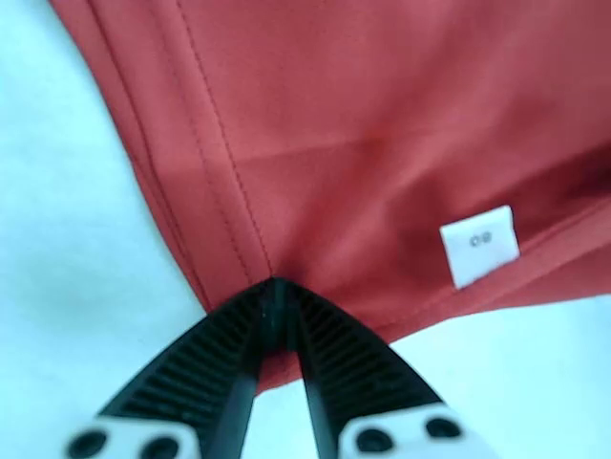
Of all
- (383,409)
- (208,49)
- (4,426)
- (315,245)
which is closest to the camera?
(383,409)

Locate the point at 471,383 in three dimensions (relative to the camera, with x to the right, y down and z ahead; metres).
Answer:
(0.052, 0.048, 0.135)

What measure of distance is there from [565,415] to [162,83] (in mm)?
153

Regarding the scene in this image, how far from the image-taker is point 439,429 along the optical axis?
0.077m

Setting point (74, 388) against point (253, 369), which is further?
point (74, 388)

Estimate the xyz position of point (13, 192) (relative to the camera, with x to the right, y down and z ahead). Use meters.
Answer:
(-0.080, -0.010, 0.119)

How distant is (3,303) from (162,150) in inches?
2.85

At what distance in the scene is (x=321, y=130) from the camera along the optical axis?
0.374 feet

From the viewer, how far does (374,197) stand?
4.79 inches

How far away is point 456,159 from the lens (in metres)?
0.123

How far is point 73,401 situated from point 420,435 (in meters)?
0.118

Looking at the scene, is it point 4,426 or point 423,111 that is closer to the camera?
point 423,111

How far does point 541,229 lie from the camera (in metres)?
0.131

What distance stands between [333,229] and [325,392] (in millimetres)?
50

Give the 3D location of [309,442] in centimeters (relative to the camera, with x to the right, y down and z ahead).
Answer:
(0.2, 7.0, 14.4)

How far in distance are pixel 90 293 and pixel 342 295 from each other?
0.245 ft

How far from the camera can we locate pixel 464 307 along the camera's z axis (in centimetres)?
12.8

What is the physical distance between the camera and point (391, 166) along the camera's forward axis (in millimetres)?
119

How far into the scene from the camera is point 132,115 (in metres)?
0.105

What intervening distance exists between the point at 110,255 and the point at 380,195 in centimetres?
7.9

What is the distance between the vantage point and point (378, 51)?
0.357ft

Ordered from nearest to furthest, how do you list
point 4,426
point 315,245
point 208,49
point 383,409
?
point 383,409 → point 208,49 → point 315,245 → point 4,426

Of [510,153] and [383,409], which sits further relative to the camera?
[510,153]
